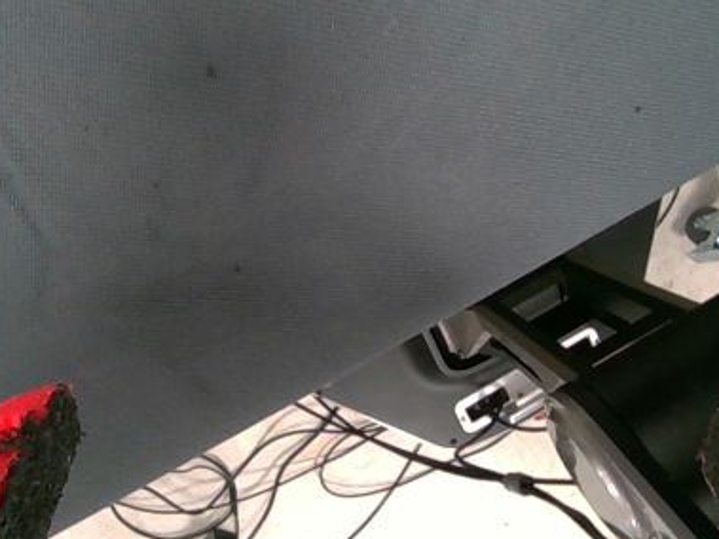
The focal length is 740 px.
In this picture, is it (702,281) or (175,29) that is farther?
(702,281)

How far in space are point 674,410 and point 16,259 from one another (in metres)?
0.420

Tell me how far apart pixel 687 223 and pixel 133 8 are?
4.390ft

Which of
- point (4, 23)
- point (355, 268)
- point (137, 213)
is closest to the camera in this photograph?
point (4, 23)

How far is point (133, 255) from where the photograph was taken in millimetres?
164

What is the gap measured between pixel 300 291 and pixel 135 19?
0.073 m

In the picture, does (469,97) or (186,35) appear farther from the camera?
(469,97)

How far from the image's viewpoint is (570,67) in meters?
0.177

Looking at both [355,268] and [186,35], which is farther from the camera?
[355,268]

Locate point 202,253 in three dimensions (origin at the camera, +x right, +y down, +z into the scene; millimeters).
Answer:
(-36, -4, 169)

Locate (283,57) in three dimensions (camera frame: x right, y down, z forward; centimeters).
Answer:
(-1.6, -4.5, 15.5)

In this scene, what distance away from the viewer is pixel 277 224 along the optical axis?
0.562 ft

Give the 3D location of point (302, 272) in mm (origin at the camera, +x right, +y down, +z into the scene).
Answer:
(-14, 1, 178)

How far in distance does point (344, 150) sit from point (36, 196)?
68 mm

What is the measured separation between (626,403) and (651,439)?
0.089 feet

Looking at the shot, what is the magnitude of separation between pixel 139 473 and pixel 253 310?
5.3 centimetres

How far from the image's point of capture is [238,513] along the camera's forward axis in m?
1.321

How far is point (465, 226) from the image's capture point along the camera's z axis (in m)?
0.187

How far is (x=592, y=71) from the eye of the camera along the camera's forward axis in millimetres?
179

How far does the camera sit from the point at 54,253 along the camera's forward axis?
0.519ft

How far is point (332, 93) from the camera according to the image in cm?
16.2

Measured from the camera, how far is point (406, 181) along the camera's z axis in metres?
0.177

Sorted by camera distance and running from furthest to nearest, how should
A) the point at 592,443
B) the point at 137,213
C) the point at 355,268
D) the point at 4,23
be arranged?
1. the point at 592,443
2. the point at 355,268
3. the point at 137,213
4. the point at 4,23
